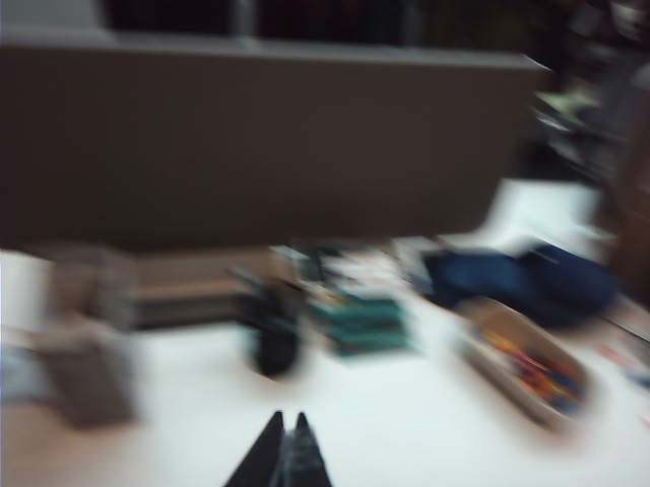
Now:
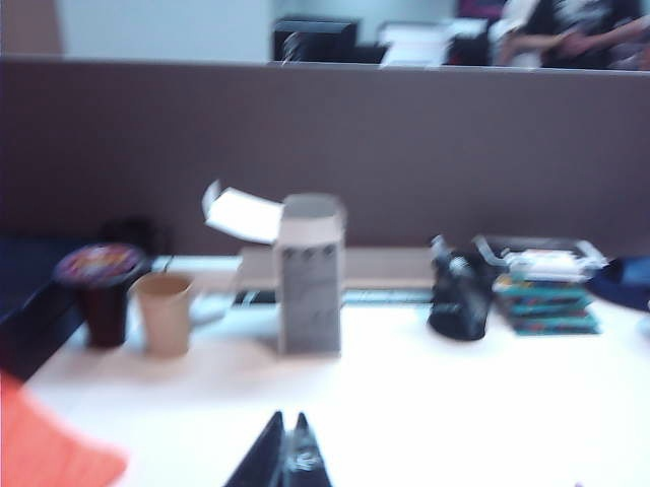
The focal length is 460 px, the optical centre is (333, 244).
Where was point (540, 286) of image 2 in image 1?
[350, 297]
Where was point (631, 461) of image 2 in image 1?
out of view
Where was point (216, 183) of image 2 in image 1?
out of view
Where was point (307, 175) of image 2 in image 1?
[81, 174]
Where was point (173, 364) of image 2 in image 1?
out of view
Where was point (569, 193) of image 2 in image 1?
[392, 183]
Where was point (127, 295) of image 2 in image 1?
out of view
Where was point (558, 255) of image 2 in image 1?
[372, 258]
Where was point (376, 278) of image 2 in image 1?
[188, 278]
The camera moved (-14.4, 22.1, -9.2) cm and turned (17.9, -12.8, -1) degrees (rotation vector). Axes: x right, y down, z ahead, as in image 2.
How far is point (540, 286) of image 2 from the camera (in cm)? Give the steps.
Match in image 1: (350, 297)
Lens distortion: small
Without the rotation = (350, 297) rotated by (-17.9, 12.8, 1) degrees = (461, 460)
Disparity in y = 460 - 286 = 174 px
Pixels from centre = 460 - 244 = 216 px
Depth = (focal length · move down - pixels from centre · move ahead) / disparity = (460 · 22.1 - 216 · (-9.2)) / 174 = (10166 - (-1987.2)) / 174 = 12153.2 / 174 = 69.8 cm
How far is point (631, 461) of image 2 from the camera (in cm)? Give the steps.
Match in image 1: out of view, so can't triangulate
Estimated depth ≈ 44.8 cm
